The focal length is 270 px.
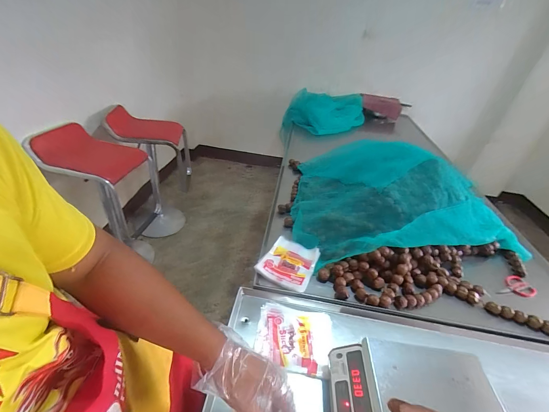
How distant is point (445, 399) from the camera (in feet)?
1.67

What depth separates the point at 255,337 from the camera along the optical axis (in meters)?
0.67

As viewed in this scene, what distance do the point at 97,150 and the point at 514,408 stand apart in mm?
1740

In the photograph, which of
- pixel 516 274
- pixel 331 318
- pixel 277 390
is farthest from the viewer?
pixel 516 274

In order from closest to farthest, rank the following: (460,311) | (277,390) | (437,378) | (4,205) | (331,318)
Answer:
(4,205)
(277,390)
(437,378)
(331,318)
(460,311)

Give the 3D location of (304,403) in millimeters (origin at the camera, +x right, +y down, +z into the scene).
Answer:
(64, 422, 574)

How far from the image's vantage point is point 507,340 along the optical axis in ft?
2.43

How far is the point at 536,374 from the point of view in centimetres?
67.5

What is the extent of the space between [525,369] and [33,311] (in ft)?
3.33

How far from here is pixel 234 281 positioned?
175.9 cm

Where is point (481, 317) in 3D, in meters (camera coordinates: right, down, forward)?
(0.630, 0.339, 0.815)

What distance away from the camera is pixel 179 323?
0.42 m

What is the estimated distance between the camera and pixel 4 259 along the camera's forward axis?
21.5 centimetres

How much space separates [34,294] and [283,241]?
73.8cm

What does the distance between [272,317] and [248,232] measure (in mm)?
1394

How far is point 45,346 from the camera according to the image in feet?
0.80

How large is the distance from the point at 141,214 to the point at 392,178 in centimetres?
187.4

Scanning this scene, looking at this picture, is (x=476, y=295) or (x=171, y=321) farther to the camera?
(x=476, y=295)

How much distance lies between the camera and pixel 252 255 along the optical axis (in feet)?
6.38

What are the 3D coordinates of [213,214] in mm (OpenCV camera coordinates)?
(-496, 72, 2176)

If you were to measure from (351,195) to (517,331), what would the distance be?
615mm

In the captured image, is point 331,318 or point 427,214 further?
point 427,214
